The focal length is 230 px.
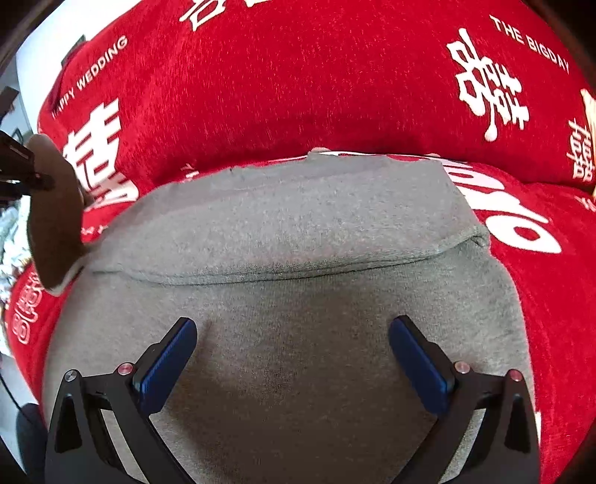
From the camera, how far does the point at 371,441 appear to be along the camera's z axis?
7.0 centimetres

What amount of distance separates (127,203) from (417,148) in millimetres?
605

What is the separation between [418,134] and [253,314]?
33.3 centimetres

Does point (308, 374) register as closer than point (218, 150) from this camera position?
Yes

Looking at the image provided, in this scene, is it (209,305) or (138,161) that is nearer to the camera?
(209,305)

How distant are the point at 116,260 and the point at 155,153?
0.26 metres

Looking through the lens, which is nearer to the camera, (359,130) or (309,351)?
(309,351)

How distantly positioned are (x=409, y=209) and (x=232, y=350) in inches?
6.67

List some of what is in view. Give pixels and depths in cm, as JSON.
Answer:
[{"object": "gray knit sweater", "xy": [298, 238], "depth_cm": 16.8}]

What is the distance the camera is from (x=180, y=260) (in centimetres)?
16.8

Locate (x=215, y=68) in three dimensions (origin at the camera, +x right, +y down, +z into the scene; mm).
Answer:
(-118, -289, 254)

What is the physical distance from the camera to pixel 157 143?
0.33m

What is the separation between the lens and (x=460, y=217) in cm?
13.7

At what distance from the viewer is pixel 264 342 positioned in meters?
0.11

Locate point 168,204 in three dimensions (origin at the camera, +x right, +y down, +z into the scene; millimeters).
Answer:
(-166, -67, 273)

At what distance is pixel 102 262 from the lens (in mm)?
193

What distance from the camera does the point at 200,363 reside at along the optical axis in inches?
4.33

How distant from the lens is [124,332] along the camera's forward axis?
13.0 cm
